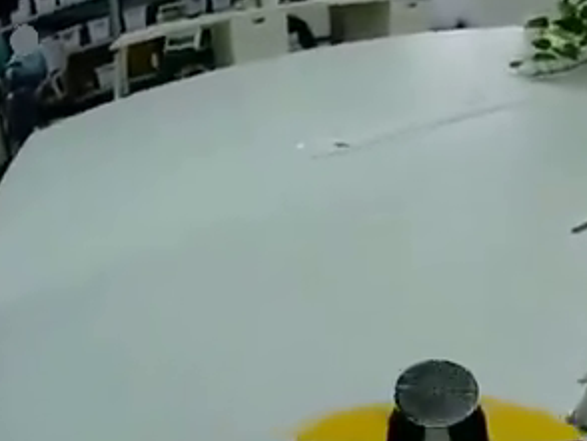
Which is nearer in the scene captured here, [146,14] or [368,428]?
[368,428]

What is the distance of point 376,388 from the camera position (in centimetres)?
20.0

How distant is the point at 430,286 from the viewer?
25.3 centimetres

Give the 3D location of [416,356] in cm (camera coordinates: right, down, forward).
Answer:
(6.3, 7.3, 21.2)

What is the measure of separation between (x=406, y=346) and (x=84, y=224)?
13.54 inches

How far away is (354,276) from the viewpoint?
0.906 feet

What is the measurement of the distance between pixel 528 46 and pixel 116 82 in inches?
113.42

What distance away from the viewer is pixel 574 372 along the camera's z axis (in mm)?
174

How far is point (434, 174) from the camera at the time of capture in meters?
0.374

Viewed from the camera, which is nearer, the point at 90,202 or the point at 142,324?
the point at 142,324

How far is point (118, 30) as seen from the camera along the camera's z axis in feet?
14.119

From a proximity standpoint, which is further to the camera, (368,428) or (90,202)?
(90,202)

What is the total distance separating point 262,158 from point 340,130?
10.5 centimetres

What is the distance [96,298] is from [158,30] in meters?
2.943

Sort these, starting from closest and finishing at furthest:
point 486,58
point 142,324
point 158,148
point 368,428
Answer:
1. point 368,428
2. point 142,324
3. point 158,148
4. point 486,58

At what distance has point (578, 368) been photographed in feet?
0.574

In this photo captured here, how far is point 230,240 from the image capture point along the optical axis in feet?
1.102

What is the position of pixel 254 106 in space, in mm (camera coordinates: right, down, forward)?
(-65, -170, 630)

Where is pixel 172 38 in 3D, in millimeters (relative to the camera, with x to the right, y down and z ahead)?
(-1430, -1898, 4190)

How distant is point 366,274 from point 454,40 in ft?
3.056

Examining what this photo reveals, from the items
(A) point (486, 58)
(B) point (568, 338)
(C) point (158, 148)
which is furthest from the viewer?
(A) point (486, 58)

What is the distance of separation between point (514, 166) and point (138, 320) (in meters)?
0.356

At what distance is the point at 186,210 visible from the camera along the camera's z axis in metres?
0.391
